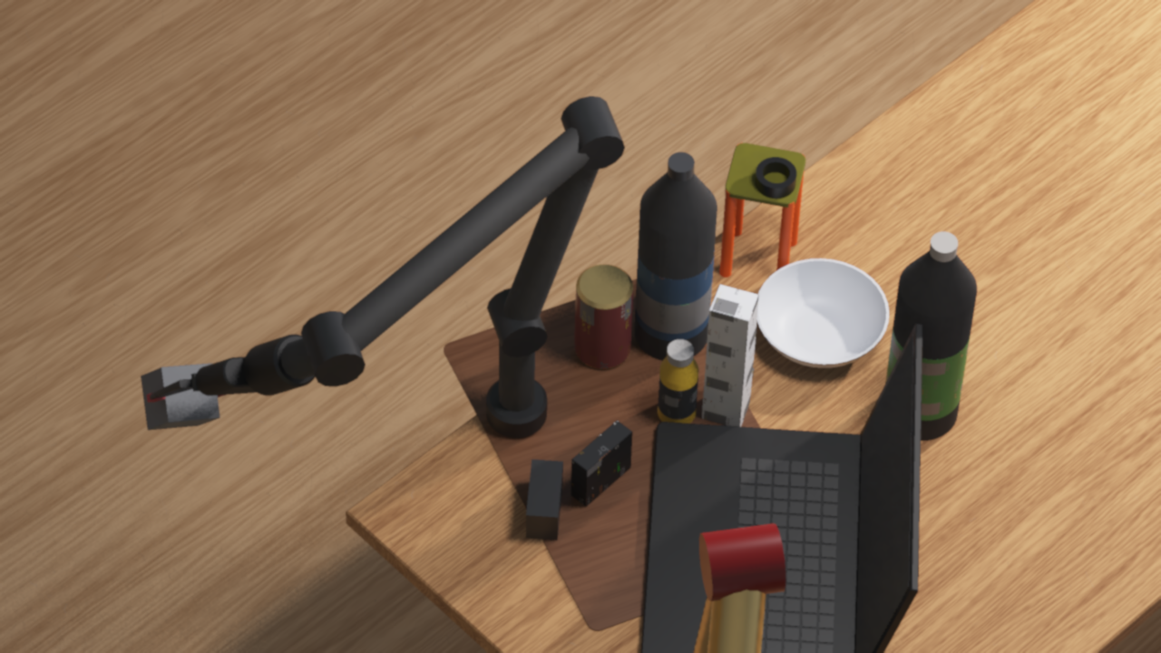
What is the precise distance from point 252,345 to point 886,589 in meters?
1.41

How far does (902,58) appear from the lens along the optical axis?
5.66 metres

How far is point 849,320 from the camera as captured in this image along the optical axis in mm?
4560

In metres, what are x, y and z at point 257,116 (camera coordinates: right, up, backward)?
(-0.467, 0.303, -5.571)

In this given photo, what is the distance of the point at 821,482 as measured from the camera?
440.3 cm

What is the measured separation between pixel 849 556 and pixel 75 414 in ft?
4.40

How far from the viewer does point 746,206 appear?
17.989 ft

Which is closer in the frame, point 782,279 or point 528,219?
point 782,279

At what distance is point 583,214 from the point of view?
215.32 inches

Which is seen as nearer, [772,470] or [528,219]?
[772,470]

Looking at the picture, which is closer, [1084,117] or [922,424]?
[922,424]

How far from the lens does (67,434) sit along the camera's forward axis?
521.9 centimetres

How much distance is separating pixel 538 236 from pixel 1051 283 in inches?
28.60

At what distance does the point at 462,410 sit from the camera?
5255 millimetres

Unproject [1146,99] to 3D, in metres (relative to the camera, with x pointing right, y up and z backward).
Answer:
(0.703, 0.282, -4.786)

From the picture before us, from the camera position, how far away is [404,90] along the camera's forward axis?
560.6 cm

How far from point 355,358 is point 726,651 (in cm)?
55.1
